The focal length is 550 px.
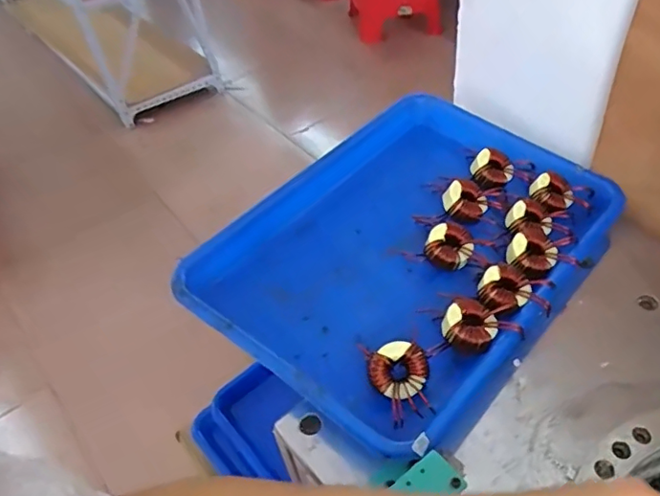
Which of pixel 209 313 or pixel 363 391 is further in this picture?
pixel 209 313

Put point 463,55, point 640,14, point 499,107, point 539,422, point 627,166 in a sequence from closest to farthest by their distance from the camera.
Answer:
1. point 539,422
2. point 640,14
3. point 627,166
4. point 463,55
5. point 499,107

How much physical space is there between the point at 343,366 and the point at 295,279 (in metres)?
0.117

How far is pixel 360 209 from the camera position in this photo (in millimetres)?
525

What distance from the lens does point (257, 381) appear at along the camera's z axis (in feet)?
2.591

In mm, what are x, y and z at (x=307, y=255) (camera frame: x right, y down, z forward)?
(-18, 7, 509)

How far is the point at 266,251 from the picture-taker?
505 millimetres

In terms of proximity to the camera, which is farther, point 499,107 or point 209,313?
point 499,107

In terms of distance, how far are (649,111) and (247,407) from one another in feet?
2.048

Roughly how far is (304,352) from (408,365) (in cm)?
8.9

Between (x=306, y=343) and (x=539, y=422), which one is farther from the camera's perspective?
(x=306, y=343)

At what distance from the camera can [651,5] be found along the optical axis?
398mm

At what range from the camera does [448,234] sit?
1.533 ft

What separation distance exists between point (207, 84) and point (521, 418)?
246.6cm

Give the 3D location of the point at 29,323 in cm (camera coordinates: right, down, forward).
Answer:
(-90.6, 23.5, 182.2)

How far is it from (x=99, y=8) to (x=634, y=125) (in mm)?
2241

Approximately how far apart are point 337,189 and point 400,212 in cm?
6.9

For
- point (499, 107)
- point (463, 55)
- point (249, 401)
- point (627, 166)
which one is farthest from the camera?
point (249, 401)

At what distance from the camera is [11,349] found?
5.891 ft

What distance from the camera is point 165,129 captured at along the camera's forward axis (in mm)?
2616

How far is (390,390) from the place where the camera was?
37.3 centimetres

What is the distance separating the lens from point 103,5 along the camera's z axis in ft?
7.278

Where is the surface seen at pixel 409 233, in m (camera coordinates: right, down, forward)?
(0.075, -0.013, 0.506)
